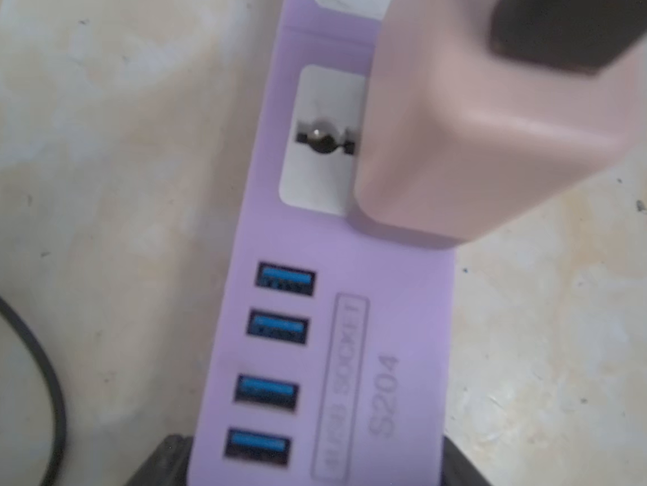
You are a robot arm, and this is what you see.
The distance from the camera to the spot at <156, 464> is 0.07 m.
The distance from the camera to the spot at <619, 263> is 0.13 m.
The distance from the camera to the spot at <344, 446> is 0.08 m.
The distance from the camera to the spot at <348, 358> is 0.08 m.
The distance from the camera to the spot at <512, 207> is 0.06 m.
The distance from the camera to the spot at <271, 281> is 0.08 m.
